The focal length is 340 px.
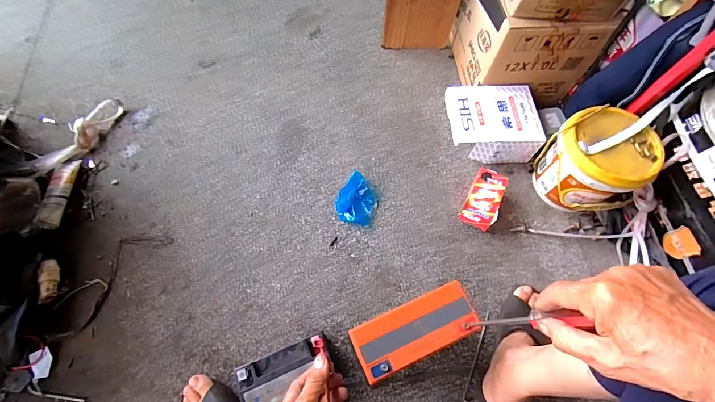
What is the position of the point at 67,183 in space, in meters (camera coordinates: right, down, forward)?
(-0.623, -0.038, 0.736)

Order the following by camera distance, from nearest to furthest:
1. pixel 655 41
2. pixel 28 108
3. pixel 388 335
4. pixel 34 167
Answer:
1. pixel 388 335
2. pixel 655 41
3. pixel 34 167
4. pixel 28 108

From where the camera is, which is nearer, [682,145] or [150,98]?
[682,145]

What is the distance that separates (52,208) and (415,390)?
0.781 metres

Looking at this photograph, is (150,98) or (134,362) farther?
(150,98)

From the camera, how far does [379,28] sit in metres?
0.972

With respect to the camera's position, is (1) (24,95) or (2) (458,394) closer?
(2) (458,394)

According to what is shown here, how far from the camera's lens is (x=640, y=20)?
66.0cm

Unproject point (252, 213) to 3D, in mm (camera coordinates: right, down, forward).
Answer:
(-223, 26, 729)

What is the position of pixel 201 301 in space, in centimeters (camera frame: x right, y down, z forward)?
(-29.5, 18.9, 64.7)

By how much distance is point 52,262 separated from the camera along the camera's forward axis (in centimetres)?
64.6

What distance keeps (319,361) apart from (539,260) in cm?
53.6

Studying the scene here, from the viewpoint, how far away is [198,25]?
966 mm

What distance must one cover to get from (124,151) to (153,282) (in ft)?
1.075

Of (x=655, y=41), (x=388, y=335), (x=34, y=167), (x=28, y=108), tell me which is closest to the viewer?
(x=388, y=335)

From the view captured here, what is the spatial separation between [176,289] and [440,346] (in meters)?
0.493

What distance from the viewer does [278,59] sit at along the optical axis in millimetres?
916

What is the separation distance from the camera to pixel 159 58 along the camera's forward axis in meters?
0.911

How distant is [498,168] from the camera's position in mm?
806

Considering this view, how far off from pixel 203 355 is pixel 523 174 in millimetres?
767

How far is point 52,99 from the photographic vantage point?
2.778 feet

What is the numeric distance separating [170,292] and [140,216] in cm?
18.3

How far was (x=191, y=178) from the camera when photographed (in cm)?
75.8
